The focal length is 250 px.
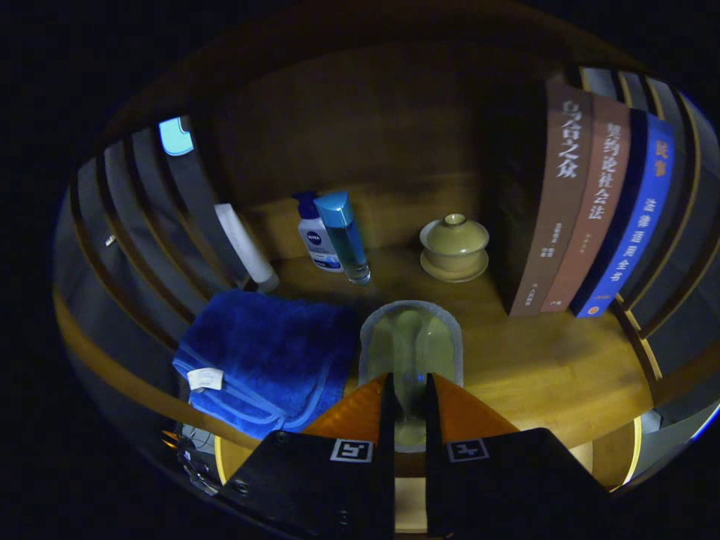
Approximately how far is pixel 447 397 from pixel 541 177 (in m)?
0.167

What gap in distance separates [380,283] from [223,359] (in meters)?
0.222

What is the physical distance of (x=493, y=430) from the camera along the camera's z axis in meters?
0.061

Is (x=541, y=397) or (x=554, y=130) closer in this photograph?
(x=554, y=130)

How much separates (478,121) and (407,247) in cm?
23.1

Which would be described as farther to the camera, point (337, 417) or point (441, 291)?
point (441, 291)

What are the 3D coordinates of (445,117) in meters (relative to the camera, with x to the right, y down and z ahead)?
(0.087, -0.209, 0.222)

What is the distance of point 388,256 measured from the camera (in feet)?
1.177

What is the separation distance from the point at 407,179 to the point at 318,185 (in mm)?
121

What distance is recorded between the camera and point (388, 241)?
370 millimetres

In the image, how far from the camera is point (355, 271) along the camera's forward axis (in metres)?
0.314

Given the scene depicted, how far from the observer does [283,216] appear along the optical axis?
363 millimetres

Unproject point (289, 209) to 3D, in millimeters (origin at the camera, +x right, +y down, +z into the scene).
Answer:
(-109, -103, 353)

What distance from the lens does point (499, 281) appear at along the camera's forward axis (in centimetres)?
26.2

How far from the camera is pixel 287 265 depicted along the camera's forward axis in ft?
1.344

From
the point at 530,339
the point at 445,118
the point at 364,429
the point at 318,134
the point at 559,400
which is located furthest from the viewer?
the point at 318,134

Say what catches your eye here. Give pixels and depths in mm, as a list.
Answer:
- wooden worktop (556, 367): 162 mm
- lidded cup (453, 246): 253 mm
- folded blue towel (263, 360): 196 mm

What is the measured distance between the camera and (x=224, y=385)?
190mm
